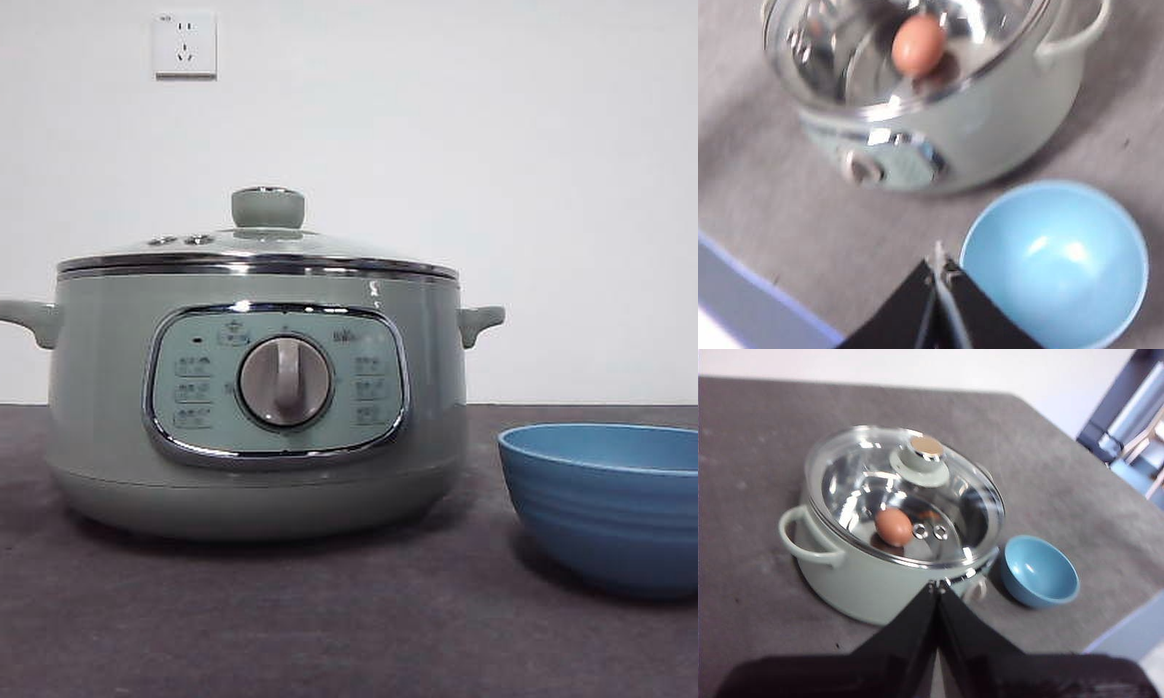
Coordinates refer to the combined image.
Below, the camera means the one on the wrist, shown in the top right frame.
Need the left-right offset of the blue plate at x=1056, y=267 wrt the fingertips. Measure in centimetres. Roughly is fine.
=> The horizontal offset in the image from the tool tip to the blue plate at x=1056, y=267 is 9 cm right.
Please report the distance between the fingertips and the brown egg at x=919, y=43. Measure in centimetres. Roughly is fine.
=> Distance from the claw tips to the brown egg at x=919, y=43 is estimated at 33 cm.
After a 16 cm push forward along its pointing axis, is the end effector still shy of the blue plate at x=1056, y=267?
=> yes
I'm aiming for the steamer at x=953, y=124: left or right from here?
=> In the photo, the steamer at x=953, y=124 is found to the right of the gripper.
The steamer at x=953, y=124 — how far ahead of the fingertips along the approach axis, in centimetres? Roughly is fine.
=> Along where the gripper points, the separation between its tips and the steamer at x=953, y=124 is 23 cm.
